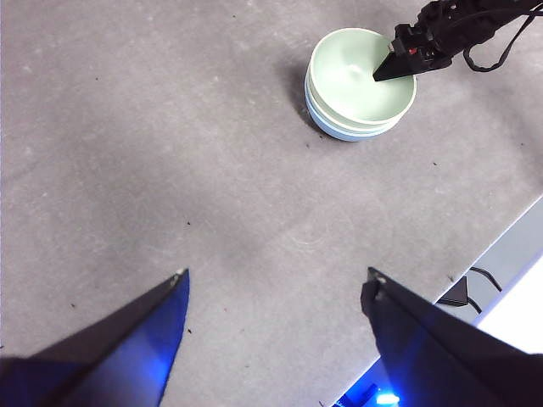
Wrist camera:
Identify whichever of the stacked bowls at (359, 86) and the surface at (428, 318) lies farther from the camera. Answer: the stacked bowls at (359, 86)
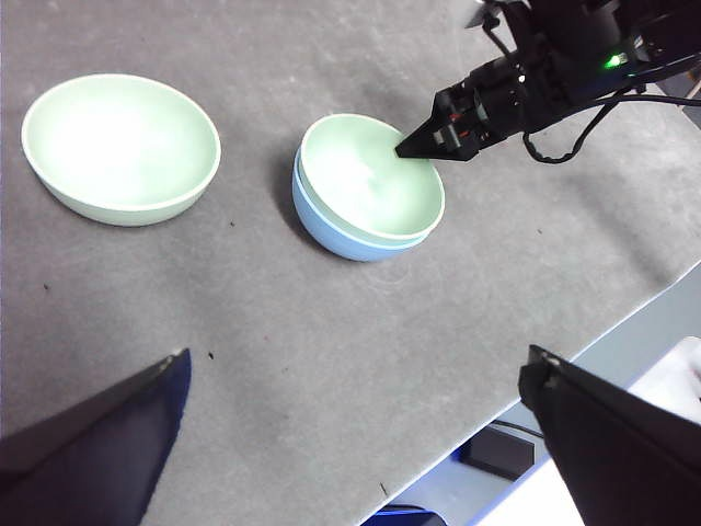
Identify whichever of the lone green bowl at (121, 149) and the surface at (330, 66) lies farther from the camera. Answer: the surface at (330, 66)
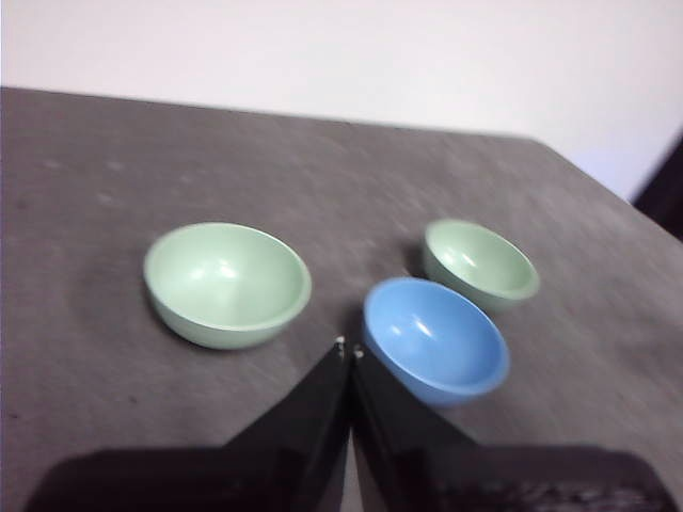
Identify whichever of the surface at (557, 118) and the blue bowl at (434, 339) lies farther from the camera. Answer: the surface at (557, 118)
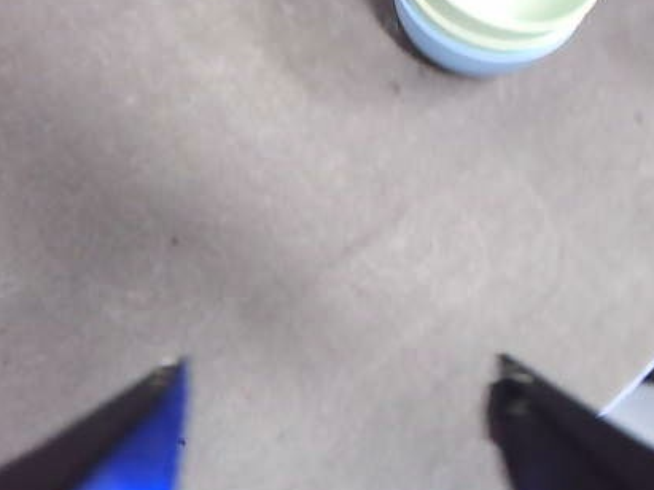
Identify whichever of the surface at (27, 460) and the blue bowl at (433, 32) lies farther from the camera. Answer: the blue bowl at (433, 32)
